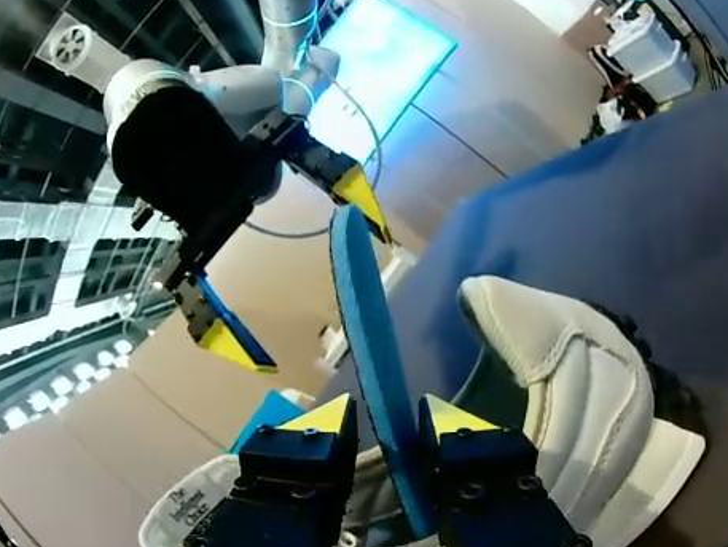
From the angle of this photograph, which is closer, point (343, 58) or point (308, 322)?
point (343, 58)

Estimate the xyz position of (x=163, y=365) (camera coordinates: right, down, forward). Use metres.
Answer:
(-1.530, 0.697, 2.162)

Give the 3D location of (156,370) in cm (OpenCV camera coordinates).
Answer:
(-156.3, 72.6, 211.0)

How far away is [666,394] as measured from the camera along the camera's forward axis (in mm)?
107

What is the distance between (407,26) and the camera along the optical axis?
1.478 meters

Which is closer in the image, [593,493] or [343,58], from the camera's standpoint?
[593,493]

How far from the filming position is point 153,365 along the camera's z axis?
211.6cm

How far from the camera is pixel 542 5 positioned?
71.20 inches

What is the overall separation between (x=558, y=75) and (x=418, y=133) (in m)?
1.305

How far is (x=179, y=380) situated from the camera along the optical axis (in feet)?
7.083

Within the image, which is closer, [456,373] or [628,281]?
[628,281]

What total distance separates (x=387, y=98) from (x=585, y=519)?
6.246 ft

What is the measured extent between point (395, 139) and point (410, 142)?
3.65 inches

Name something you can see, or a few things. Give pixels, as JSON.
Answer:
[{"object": "insole", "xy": [360, 322]}]

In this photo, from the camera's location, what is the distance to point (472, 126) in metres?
1.970

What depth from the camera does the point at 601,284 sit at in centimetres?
21.0

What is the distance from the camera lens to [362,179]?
0.163 metres

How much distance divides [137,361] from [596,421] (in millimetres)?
2749
